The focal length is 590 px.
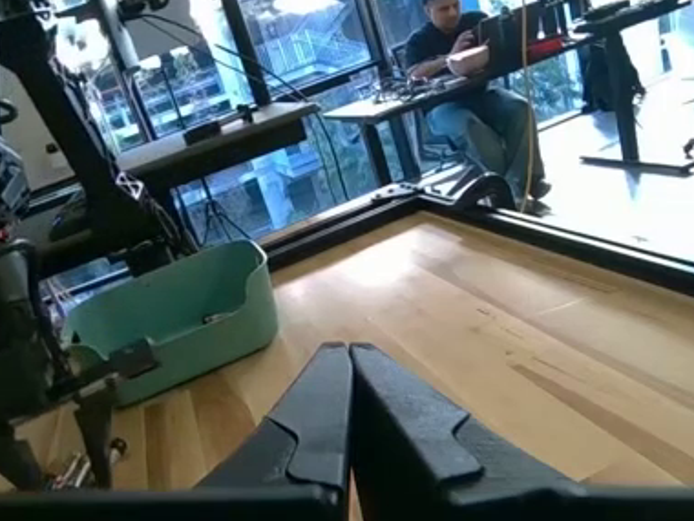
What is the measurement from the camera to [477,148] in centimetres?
273.9

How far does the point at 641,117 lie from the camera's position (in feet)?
12.543

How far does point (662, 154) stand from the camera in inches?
128.56

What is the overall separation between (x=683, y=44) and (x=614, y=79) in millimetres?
1042

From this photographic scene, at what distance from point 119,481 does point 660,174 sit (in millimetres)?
3250

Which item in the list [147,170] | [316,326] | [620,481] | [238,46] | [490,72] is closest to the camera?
[620,481]

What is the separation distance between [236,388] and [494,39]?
7.989ft

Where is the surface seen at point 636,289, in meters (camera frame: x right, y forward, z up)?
(0.220, 0.472, -0.023)

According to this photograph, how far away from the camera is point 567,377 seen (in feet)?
1.303

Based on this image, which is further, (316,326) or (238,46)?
(238,46)

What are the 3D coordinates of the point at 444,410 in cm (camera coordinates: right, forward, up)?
(1.2, 7.8, -1.9)

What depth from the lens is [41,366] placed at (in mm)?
345

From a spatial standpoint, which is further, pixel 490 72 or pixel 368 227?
pixel 490 72

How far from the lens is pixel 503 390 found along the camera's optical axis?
0.403 m

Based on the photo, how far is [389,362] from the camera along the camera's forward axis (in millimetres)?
96

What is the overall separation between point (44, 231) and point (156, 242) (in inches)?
24.67

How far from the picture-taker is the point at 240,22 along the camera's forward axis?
1556 mm

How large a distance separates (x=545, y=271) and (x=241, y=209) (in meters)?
2.980

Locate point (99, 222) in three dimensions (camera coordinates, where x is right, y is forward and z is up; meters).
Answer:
(-0.289, 0.668, 0.045)

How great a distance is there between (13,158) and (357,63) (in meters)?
3.367

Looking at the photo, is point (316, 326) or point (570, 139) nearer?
point (316, 326)

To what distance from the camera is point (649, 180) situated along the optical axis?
3.070 metres

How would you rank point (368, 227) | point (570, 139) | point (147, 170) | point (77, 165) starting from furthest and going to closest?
1. point (570, 139)
2. point (147, 170)
3. point (368, 227)
4. point (77, 165)
